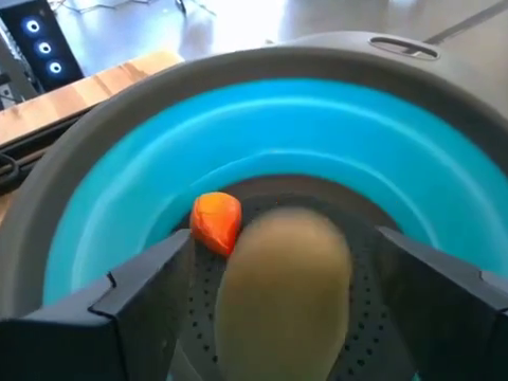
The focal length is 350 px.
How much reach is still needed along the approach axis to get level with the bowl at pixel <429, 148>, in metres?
0.068 metres
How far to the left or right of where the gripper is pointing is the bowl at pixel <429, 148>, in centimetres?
right by 7.2 centimetres
